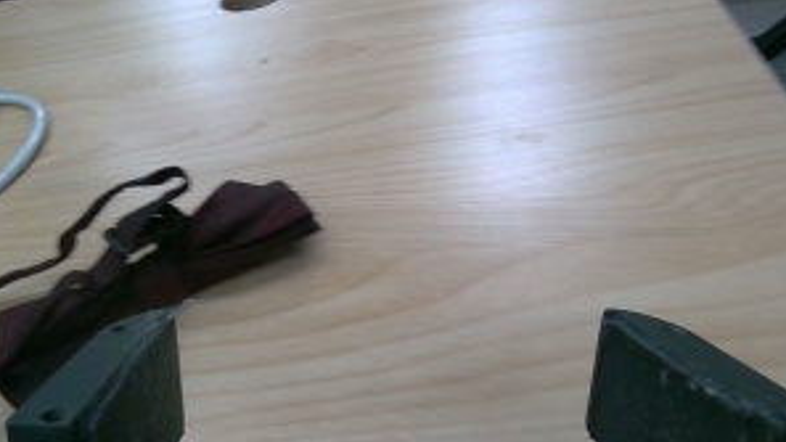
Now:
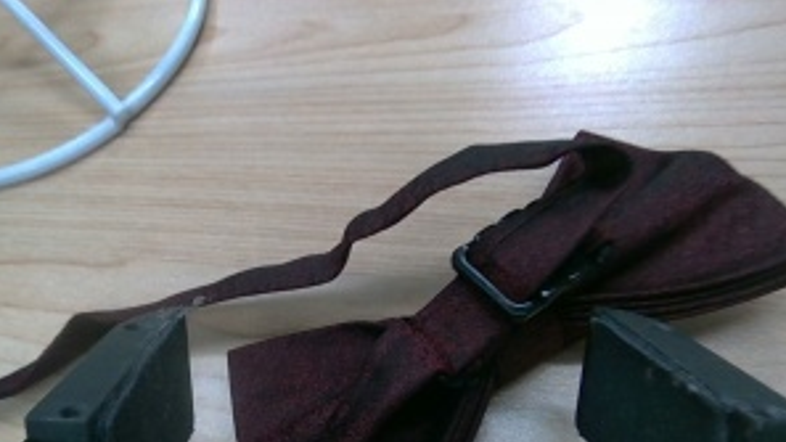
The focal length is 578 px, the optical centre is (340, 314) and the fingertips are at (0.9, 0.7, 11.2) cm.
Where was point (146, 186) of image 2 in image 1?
out of view
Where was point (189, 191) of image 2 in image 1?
[8, 242]
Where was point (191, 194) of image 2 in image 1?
[9, 243]
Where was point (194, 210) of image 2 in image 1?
[8, 252]
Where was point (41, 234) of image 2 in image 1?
out of view
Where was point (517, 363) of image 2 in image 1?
[153, 295]
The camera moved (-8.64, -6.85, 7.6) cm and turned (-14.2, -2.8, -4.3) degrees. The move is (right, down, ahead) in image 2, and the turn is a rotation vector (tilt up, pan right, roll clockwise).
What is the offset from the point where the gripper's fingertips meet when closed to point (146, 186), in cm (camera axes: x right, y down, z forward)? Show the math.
Same point in image 1: out of view, so can't triangulate
Depth by eye ≈ 17.2 cm
Right of the camera = (x - centre x) × depth / focal length = (146 - 340) × 17.2 / 578 = -5.8 cm
Down from the camera = (y - centre y) × depth / focal length = (186 - 314) × 17.2 / 578 = -3.8 cm
From the fingertips = (right, down, depth) - fingertips = (-5.8, -3.8, 17.2) - (0.9, 0.7, 11.2) = (-6.7, -4.5, 6.0) cm
Is that point where the fingertips would close? no
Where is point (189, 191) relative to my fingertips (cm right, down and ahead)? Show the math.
Same point in image 1: (8, 242)
Lens distortion: small
Without the rotation = (8, 242) rotated by (14.2, 2.8, 4.3) degrees = (35, 67)
Shift in x = 35 - 189 = -154 px
Pixels from centre = 35 - 340 = -305 px
Depth = (focal length × move right - pixels from centre × move ahead) / shift = (578 × (-8.64) - (-305) × 7.6) / (-154) = (-4993.92 - (-2318)) / (-154) = -2675.92 / (-154) = 17.4 cm
Right of the camera = (x - centre x) × depth / focal length = (189 - 340) × 17.4 / 578 = -4.5 cm
Down from the camera = (y - centre y) × depth / focal length = (191 - 314) × 17.4 / 578 = -3.7 cm
From the fingertips = (right, down, depth) - fingertips = (-4.5, -3.7, 17.4) - (0.9, 0.7, 11.2) = (-5.4, -4.4, 6.2) cm
Is that point where the fingertips would close? no
